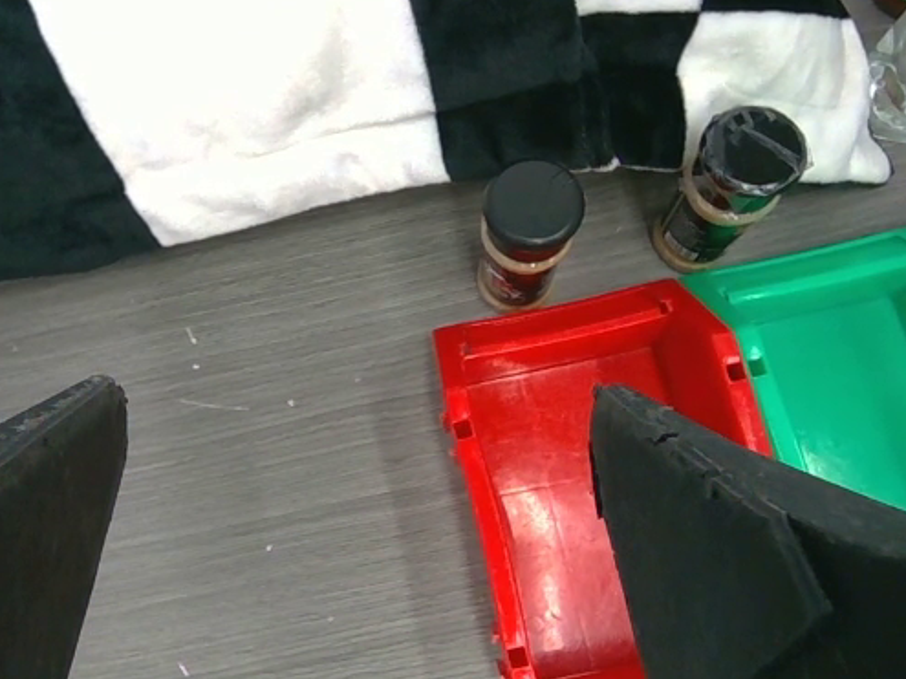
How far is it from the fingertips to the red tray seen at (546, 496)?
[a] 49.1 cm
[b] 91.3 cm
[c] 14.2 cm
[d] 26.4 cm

d

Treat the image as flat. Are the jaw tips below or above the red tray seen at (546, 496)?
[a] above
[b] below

a

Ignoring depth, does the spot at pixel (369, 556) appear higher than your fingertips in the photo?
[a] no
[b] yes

a

